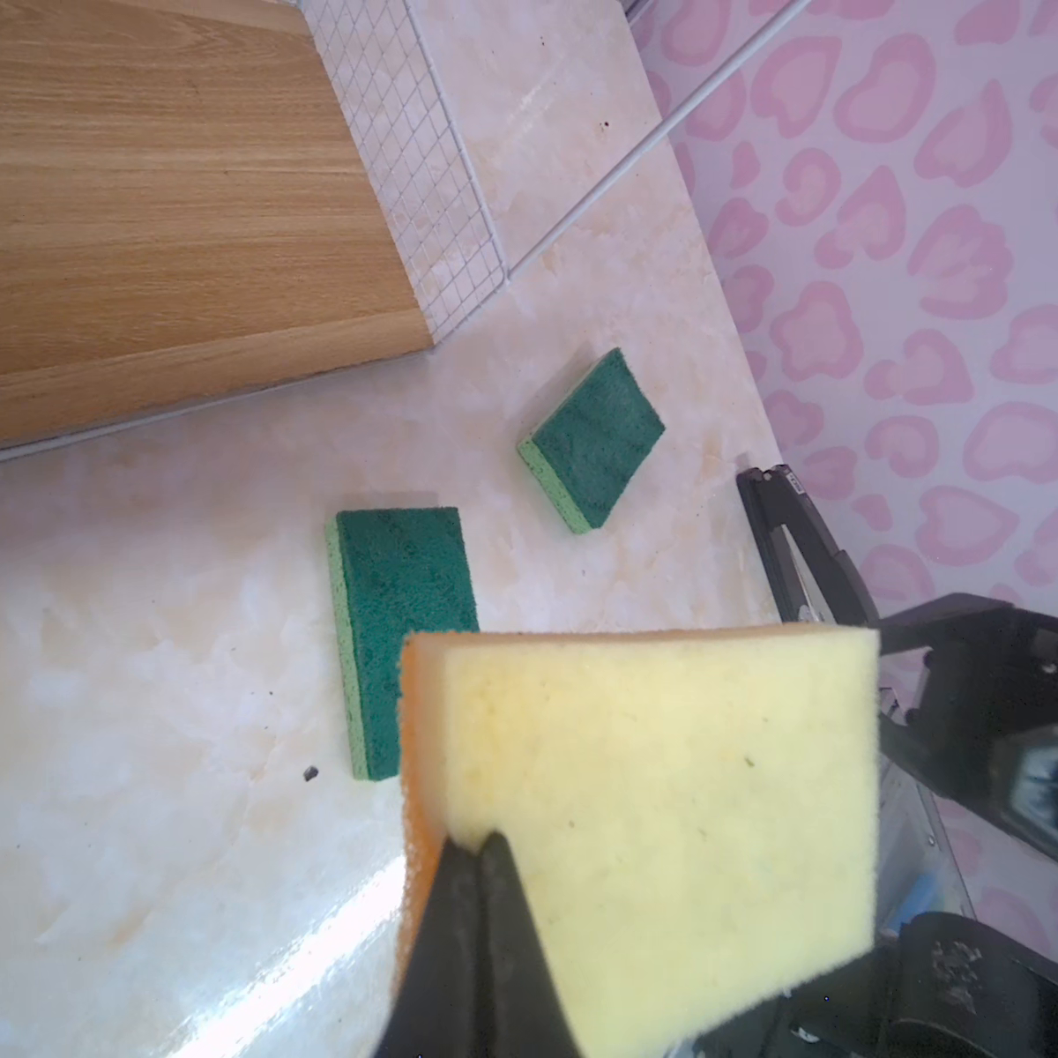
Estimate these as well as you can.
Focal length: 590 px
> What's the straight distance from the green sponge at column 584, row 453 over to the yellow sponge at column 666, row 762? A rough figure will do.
29 cm
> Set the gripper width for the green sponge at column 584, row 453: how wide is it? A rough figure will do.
7 cm
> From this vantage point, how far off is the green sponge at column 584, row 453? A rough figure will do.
38 cm
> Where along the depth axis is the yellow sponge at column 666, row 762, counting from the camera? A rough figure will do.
10 cm
